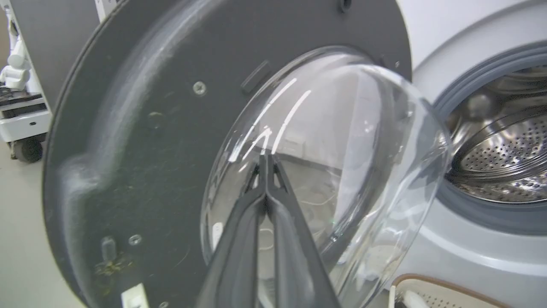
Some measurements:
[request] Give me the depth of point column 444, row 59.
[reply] 341 millimeters
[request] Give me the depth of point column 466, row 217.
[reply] 412 millimeters
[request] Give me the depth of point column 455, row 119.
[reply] 372 millimeters
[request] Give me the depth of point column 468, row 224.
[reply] 414 millimeters
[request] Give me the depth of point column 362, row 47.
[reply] 202 millimeters
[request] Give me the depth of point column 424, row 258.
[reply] 481 millimeters
